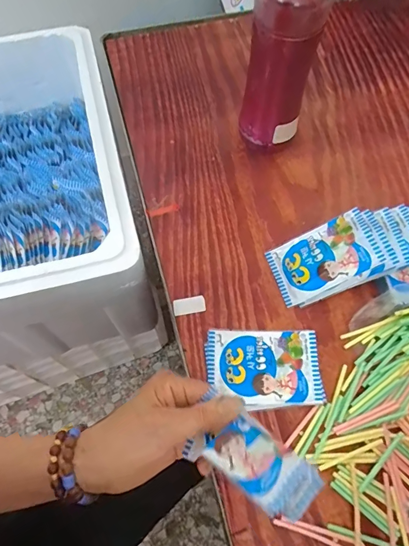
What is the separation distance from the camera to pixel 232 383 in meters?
0.36

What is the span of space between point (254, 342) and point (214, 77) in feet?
1.21

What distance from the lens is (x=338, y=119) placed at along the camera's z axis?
0.51 metres

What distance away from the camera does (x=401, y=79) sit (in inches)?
21.22

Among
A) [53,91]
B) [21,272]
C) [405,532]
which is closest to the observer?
[405,532]

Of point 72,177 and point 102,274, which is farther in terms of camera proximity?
point 72,177

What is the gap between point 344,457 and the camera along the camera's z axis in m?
0.34

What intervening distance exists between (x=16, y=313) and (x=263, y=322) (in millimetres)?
265

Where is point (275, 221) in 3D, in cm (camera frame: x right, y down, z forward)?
(8.2, -5.9, 44.3)

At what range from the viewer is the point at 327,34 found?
56.7cm

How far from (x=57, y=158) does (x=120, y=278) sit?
0.30 m

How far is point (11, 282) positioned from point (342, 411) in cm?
34.0

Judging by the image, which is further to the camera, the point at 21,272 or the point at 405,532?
the point at 21,272

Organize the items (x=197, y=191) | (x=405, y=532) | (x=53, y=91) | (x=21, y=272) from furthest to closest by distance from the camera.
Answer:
(x=53, y=91)
(x=197, y=191)
(x=21, y=272)
(x=405, y=532)

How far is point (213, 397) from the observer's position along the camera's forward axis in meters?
0.29

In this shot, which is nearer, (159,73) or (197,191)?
(197,191)

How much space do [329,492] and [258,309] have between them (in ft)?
0.56

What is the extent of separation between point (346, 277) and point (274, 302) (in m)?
0.07

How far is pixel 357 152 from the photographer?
483mm

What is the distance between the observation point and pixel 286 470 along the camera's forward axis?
22.8cm

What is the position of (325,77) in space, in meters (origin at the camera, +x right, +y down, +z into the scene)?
(0.168, -0.271, 0.537)

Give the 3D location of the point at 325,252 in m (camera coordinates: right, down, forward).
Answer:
(0.121, -0.020, 0.388)

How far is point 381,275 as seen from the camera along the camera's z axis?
0.38m
